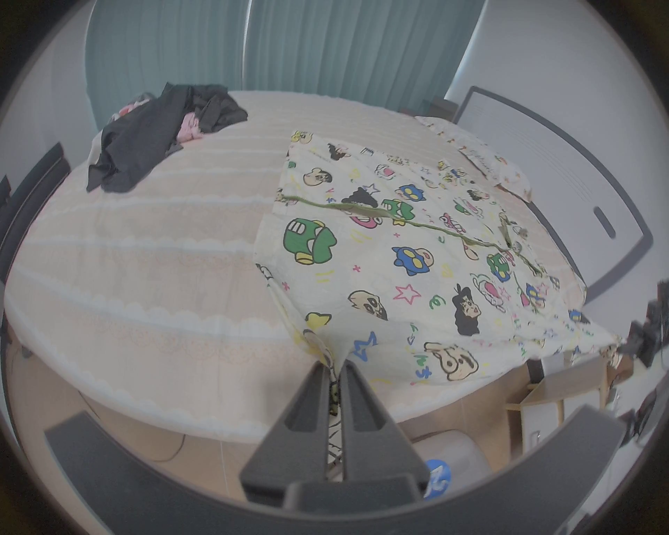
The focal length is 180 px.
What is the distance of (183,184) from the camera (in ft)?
0.665

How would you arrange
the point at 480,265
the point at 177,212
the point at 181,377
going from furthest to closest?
the point at 480,265
the point at 177,212
the point at 181,377

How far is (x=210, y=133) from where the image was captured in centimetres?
31.7

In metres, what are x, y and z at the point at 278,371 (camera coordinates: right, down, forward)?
(-0.039, 0.074, 0.115)

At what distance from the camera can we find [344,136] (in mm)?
398

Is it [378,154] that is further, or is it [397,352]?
[378,154]

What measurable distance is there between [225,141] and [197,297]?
35.6 cm

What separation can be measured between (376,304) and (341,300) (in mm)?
30

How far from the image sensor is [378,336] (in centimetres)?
13.6

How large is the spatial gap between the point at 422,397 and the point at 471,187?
19.02 inches

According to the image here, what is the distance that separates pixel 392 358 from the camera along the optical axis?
127 millimetres

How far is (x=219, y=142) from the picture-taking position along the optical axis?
0.291 metres

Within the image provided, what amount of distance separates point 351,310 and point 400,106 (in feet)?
6.245

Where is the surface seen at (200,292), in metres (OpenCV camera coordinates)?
(-0.112, 0.021, 0.130)

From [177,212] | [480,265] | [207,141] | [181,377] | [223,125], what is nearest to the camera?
[181,377]

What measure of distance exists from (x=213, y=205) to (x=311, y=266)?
152 mm

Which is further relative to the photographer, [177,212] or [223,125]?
[223,125]

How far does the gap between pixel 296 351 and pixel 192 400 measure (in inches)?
3.48

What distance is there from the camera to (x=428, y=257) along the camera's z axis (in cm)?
20.1

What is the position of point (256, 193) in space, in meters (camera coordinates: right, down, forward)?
(-0.099, -0.096, 0.213)

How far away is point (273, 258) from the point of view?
0.516ft

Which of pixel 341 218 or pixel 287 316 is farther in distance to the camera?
pixel 341 218

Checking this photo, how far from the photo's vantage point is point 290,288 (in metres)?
0.141
